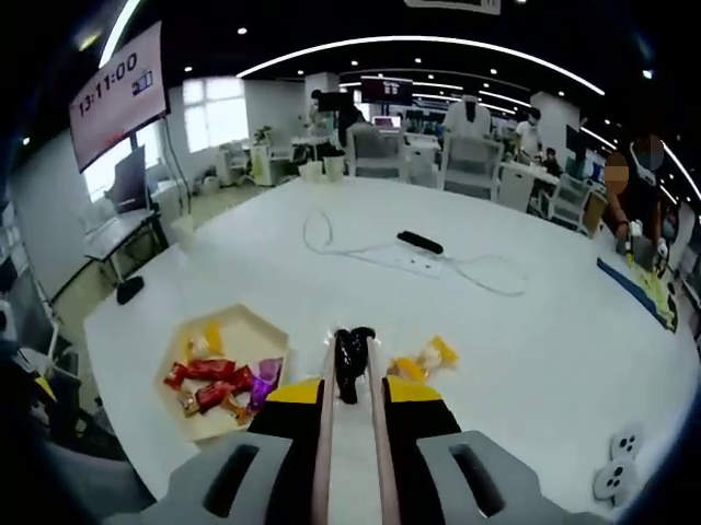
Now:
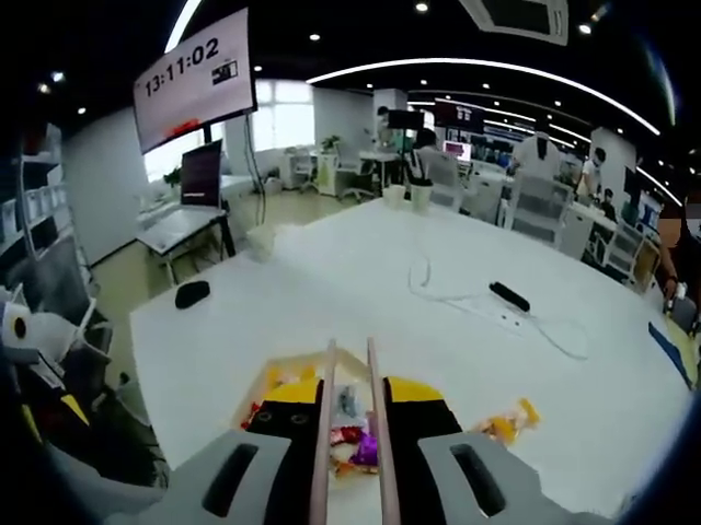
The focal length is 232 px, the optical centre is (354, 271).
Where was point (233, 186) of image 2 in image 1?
[169, 190]
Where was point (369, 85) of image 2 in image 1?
[300, 72]
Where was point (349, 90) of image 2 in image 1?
[281, 79]
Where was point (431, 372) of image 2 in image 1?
[327, 318]
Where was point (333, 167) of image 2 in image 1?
[266, 157]
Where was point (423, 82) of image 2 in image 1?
[354, 63]
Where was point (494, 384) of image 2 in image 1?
[399, 325]
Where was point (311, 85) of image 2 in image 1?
[242, 79]
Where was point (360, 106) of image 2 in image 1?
[293, 94]
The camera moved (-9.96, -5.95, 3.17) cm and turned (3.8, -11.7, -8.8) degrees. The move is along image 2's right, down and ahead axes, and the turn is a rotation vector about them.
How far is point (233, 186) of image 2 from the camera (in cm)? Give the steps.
Same point in image 1: (169, 190)
Lens distortion: too large to triangulate
Depth ≈ 177.7 cm
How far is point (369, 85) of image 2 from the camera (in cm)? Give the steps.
Same point in image 1: (300, 72)
Lens distortion: too large to triangulate
Depth ≈ 460.3 cm
